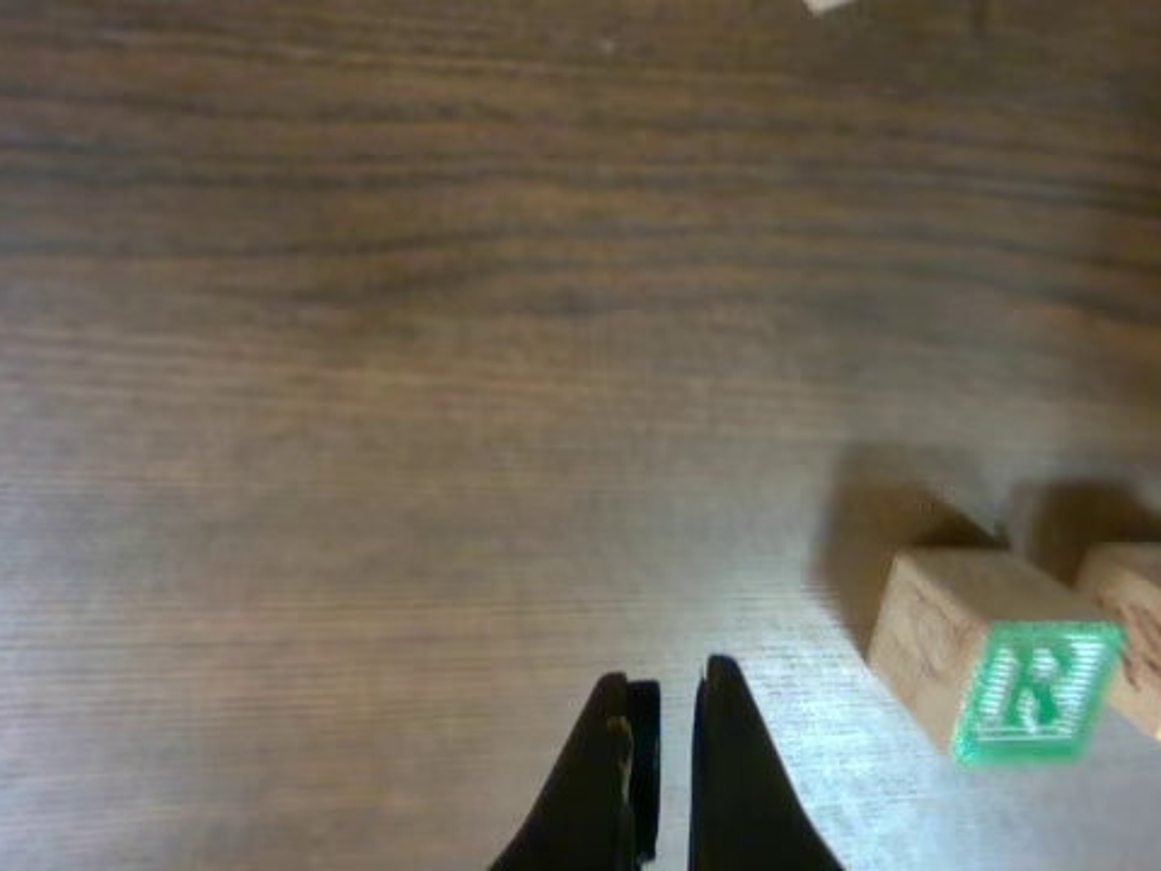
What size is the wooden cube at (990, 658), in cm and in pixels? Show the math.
Physical span ≈ 4.3 cm
Edge pixels: (958, 758), (1021, 562)
Apparent span = √((1021 − 958)² + (758 − 562)²) = 206 px
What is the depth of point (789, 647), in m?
0.167
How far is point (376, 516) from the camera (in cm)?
13.7
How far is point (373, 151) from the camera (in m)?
0.119
